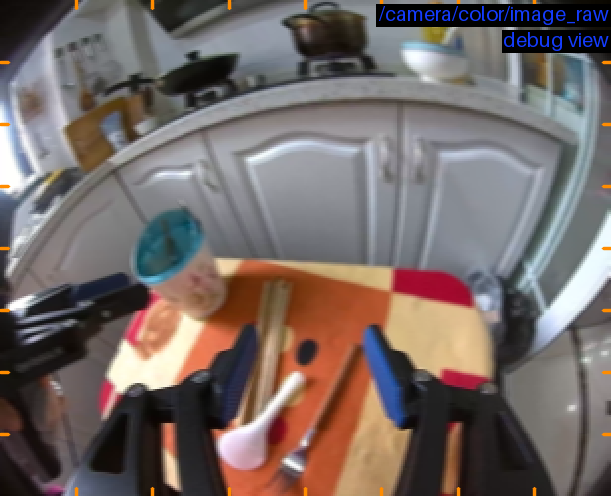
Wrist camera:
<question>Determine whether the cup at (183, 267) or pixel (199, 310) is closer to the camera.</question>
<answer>The cup at (183, 267)</answer>
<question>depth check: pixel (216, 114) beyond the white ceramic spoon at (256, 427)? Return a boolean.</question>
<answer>True</answer>
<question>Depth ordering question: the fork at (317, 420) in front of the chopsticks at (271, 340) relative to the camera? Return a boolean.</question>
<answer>True</answer>
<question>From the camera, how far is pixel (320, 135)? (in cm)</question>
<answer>Around 43.1 cm</answer>
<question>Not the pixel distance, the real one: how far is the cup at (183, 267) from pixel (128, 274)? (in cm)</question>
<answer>Around 68.0 cm</answer>
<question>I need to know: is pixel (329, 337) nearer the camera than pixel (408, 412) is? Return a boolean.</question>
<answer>False</answer>
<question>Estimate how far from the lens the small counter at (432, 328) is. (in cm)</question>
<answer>Around 26.9 cm</answer>
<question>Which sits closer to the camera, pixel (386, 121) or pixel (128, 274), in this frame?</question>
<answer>Pixel (386, 121)</answer>
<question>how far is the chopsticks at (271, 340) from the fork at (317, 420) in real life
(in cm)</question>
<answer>Around 12.1 cm</answer>
